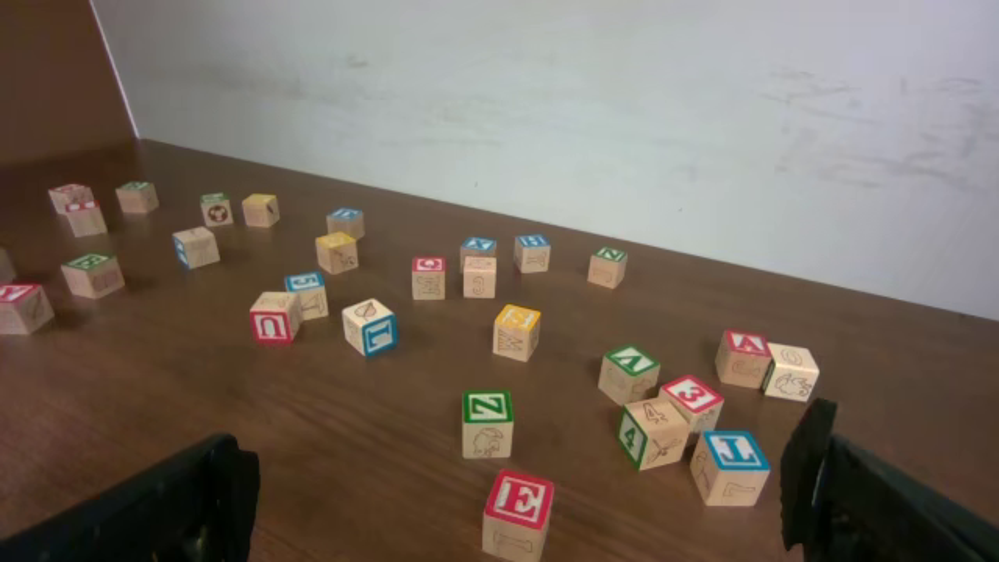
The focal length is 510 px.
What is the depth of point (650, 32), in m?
0.525
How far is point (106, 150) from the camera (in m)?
0.869
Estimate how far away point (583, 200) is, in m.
0.636
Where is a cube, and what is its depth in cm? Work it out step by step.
Location: (729, 467)
Opposite edges: (690, 468), (768, 468)
Span in pixels = 768 - 690 = 78 px
True span ≈ 4.4 cm
Depth = focal length · true span / span in pixels = 510 · 4.4 / 78 = 28.8 cm
